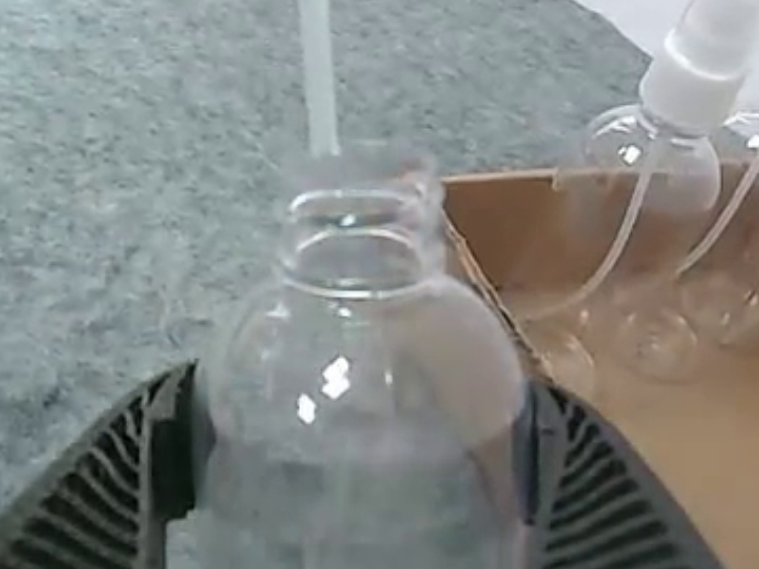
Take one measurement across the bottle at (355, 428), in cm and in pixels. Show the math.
True size ≈ 4.1 cm
Edge pixels: (199, 428), (519, 428)
Size in pixels = 519 - 199 = 320 px
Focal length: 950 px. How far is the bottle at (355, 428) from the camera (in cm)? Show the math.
Distance from the camera = focal length × true size / size in pixels = 950 × 4.1 / 320 = 12.2 cm
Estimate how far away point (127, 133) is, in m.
0.366
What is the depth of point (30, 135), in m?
0.347
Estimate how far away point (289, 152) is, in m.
0.392
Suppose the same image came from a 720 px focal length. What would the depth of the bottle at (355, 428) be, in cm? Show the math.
Distance from the camera = focal length × true size / size in pixels = 720 × 4.1 / 320 = 9.2 cm
